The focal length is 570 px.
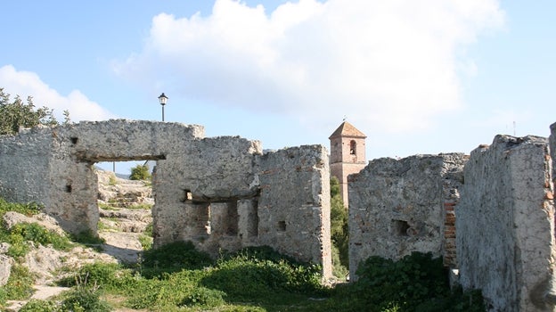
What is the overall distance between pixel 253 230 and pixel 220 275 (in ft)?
10.2

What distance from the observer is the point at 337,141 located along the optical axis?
151 feet

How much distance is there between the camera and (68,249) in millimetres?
14445

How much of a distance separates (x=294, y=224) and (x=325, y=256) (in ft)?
3.62

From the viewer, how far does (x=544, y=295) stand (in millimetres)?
5410

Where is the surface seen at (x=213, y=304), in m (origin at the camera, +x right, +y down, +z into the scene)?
(-1.15, 2.65, 10.20)

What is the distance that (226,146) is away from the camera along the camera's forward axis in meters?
15.5

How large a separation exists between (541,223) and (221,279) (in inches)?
297

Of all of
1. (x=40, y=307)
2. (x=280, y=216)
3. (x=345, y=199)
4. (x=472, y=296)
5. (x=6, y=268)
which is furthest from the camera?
(x=345, y=199)

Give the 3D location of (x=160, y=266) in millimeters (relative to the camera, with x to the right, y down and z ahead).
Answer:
(-2908, 2731, 14195)

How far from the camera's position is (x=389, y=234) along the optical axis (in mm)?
10875

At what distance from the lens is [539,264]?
5.53 meters

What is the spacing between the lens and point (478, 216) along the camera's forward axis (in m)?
7.17

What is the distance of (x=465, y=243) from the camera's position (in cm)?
800

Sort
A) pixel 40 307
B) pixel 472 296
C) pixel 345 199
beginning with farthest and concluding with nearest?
1. pixel 345 199
2. pixel 40 307
3. pixel 472 296

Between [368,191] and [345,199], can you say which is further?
[345,199]

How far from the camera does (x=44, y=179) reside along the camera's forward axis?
52.8ft

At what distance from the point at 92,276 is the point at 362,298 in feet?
19.8

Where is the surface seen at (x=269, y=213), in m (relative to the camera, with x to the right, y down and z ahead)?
(-0.21, 1.46, 14.52)

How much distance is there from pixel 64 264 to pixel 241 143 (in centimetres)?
533

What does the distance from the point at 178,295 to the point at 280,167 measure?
15.7 feet

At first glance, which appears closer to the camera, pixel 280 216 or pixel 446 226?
pixel 446 226

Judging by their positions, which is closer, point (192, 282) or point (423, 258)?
point (423, 258)
